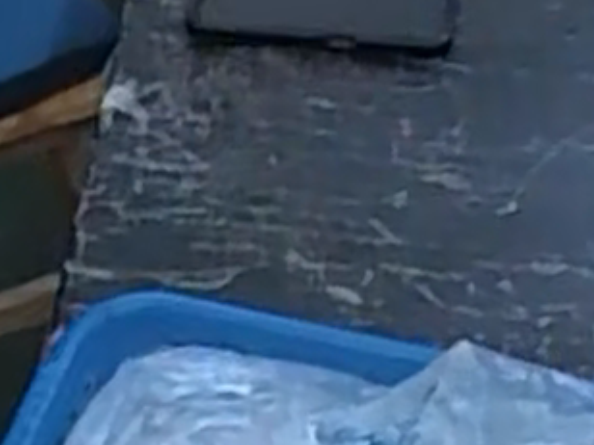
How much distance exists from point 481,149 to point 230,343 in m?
0.26

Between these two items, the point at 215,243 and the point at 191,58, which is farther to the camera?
the point at 191,58

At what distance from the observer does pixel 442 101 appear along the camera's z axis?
912 mm

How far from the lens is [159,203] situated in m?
0.85

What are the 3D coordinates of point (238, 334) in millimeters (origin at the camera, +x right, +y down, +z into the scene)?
(-27, 52, 683)

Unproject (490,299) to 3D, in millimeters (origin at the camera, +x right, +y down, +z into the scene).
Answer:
(107, 43, 799)

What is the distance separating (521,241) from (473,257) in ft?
0.11

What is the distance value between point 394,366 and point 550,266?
0.600 ft

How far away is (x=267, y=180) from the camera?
864mm

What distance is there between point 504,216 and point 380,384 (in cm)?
20.9

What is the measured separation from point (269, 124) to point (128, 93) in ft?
0.30

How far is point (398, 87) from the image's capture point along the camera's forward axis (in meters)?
0.92

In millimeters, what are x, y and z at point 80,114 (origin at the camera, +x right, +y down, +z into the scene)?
(-179, -90, 1231)

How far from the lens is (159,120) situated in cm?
89.2

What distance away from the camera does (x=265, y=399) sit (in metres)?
0.65

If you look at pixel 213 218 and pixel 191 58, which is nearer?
pixel 213 218

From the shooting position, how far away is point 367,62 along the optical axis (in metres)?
0.93

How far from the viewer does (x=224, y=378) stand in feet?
2.17

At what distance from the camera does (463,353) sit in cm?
63.1

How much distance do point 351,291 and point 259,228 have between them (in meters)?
0.07
